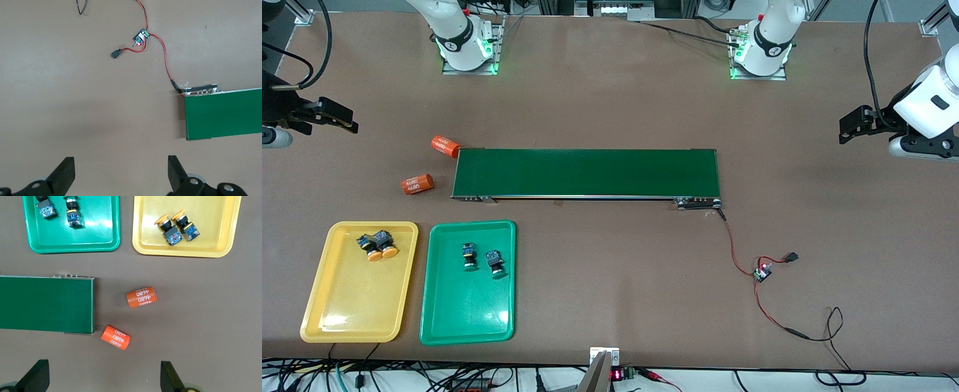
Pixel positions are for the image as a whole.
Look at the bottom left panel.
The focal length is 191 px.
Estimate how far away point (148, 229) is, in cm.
52.3
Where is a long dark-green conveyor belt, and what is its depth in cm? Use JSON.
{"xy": [25, 301], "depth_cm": 51.2}
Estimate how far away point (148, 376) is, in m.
0.635
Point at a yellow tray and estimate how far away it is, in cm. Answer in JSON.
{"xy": [206, 198], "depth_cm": 49.7}
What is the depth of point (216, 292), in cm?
55.6
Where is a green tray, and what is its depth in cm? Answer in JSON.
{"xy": [98, 232], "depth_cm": 52.9}
